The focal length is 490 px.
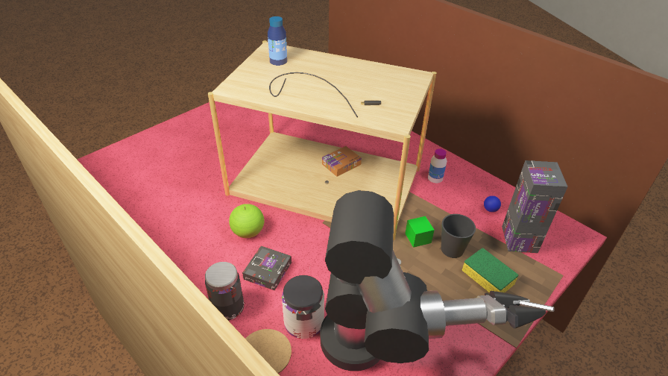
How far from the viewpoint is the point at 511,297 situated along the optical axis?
0.87 m

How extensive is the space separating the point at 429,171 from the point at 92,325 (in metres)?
1.29

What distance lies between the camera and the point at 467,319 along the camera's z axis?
818 mm

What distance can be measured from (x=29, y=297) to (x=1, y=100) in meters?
1.08

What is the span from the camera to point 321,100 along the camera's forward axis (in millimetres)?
1092

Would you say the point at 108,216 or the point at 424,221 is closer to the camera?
the point at 108,216

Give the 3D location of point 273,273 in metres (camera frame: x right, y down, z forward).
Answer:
(-0.134, 0.188, 1.087)

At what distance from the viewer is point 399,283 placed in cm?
78.0

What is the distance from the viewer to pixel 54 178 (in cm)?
100.0

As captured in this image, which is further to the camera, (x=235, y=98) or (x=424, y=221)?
(x=424, y=221)

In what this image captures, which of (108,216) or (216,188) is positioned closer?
(108,216)

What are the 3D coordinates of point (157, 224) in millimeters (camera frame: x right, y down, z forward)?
(-438, 90, 1227)

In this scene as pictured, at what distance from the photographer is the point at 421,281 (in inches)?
32.95

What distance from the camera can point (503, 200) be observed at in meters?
1.32

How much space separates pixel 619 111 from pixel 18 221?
2262mm

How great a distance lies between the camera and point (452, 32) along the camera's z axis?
1506 mm

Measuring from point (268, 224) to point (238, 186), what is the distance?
14.6cm
